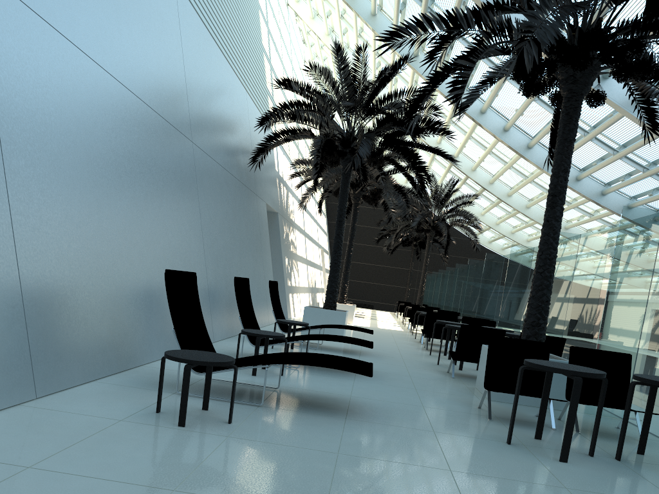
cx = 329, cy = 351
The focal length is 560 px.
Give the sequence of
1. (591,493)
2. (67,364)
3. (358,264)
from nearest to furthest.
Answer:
1. (591,493)
2. (67,364)
3. (358,264)

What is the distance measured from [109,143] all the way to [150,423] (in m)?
3.55

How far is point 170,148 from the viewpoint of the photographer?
807cm

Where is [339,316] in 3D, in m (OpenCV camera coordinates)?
(0.23, -0.80, 13.04)

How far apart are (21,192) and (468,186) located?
1016 inches

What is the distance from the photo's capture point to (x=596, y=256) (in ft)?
29.0

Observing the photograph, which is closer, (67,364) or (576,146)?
(67,364)

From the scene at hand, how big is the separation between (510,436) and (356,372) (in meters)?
1.49

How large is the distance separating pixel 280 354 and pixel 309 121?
8366mm

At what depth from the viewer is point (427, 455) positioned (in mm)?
4369

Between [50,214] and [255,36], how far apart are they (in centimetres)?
1326

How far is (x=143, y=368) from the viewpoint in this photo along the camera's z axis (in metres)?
6.37

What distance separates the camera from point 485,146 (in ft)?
70.6

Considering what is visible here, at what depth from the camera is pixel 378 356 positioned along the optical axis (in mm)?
10710

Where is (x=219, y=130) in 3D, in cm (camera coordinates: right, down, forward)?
(-214, -432, 1095)

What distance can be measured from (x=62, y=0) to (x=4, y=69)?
4.88 feet

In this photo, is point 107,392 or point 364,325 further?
point 364,325

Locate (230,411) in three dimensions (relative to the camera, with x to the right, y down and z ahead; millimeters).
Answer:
(-796, 486, 4494)

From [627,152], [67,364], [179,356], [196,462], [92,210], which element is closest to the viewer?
[196,462]

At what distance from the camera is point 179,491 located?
3.03 m

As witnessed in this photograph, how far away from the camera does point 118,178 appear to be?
6.28 metres

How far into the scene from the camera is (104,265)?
19.0 feet

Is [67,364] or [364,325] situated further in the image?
[364,325]
